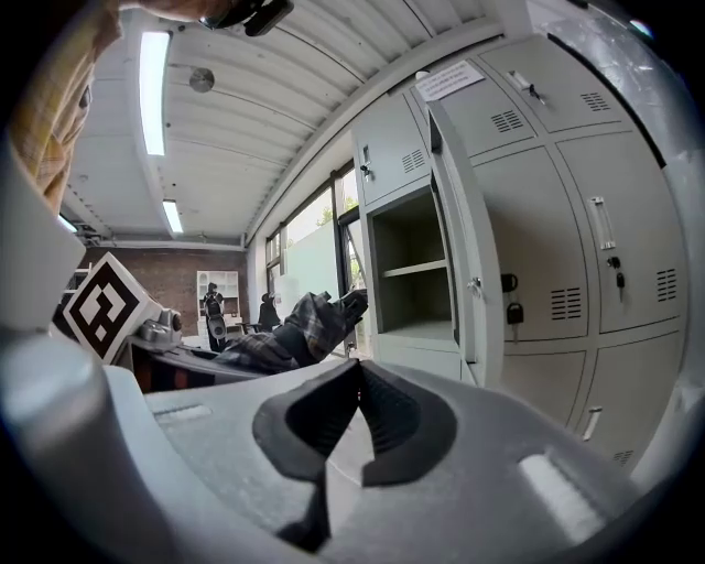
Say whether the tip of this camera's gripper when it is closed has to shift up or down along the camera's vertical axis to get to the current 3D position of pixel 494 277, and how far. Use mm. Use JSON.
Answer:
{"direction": "up", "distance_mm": 56}

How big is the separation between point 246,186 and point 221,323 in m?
2.535

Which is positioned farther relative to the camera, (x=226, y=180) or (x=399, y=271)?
(x=226, y=180)

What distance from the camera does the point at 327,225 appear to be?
2065 mm

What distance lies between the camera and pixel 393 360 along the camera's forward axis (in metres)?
0.493

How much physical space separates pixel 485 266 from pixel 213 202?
12.275 feet

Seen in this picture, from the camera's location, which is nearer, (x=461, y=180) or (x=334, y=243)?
(x=461, y=180)

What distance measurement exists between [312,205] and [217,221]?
249.0 cm

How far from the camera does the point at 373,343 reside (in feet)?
1.809

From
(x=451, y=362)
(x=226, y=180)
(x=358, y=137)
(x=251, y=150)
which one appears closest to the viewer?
(x=451, y=362)

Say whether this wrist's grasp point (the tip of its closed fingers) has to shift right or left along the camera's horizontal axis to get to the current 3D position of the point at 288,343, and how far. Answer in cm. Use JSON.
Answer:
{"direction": "left", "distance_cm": 5.6}

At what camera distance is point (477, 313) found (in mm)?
216

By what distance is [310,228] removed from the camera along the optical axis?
2.448m

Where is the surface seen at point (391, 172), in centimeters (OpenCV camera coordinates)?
(12.4, -35.9, 49.4)

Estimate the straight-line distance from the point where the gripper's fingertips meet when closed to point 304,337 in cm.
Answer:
6.3

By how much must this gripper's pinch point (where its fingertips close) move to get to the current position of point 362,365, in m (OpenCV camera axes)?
(0.012, 0.000, -0.010)

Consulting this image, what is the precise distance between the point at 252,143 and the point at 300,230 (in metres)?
1.477

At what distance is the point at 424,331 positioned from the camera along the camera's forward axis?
50.7cm

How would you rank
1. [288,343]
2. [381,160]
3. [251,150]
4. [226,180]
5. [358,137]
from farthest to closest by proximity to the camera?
[226,180] → [251,150] → [358,137] → [381,160] → [288,343]

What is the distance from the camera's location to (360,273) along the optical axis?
72.04 inches

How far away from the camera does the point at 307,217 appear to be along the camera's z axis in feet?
8.215

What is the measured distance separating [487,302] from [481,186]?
0.344 m

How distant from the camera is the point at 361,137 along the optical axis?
586 millimetres

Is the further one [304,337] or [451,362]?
[451,362]

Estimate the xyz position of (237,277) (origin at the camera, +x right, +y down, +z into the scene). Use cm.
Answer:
(-303.7, -7.0, 381.0)

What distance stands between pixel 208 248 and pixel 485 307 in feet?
16.624

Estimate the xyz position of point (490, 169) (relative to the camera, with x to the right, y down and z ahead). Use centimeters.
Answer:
(32.7, -26.6, 28.9)
